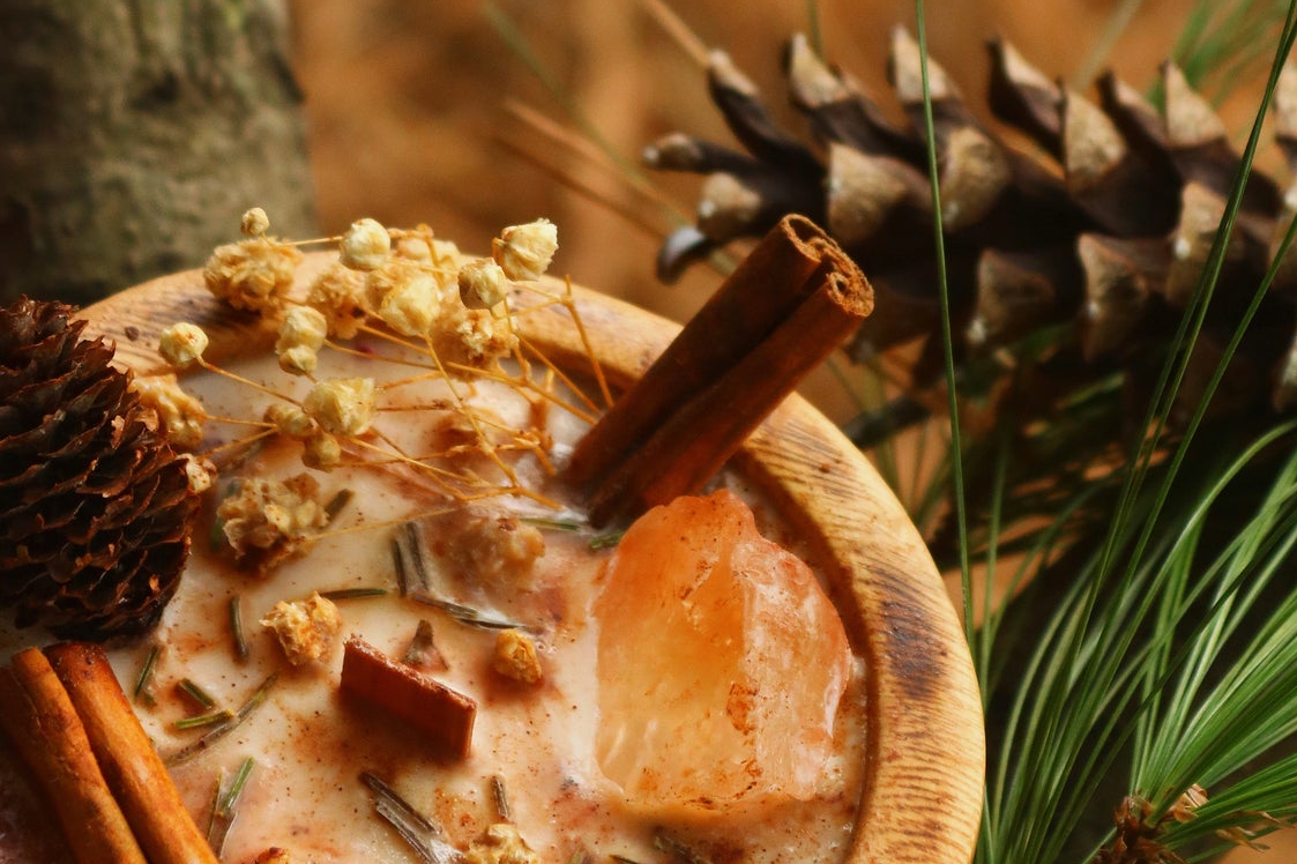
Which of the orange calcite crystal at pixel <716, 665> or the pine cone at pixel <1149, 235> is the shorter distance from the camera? The orange calcite crystal
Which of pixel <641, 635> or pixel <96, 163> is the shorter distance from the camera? Pixel <641, 635>
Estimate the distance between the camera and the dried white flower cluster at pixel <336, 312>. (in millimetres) About 405mm
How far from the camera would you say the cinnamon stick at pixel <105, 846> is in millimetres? About 362mm
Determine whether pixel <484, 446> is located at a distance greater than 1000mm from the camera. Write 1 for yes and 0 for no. 0
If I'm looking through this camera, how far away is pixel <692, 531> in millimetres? About 394mm
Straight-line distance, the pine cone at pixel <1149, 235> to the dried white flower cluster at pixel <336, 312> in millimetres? About 116mm
